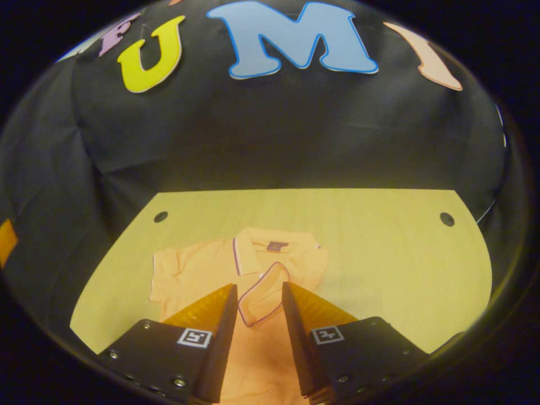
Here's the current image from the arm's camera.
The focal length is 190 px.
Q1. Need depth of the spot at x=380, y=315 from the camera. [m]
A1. 0.187 m.

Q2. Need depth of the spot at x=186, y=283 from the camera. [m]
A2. 0.286 m.

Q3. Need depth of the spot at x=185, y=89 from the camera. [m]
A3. 0.354 m.

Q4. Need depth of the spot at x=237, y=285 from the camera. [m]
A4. 0.282 m.

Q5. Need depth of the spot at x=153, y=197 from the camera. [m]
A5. 0.580 m.

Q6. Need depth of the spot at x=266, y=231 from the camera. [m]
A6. 0.390 m.

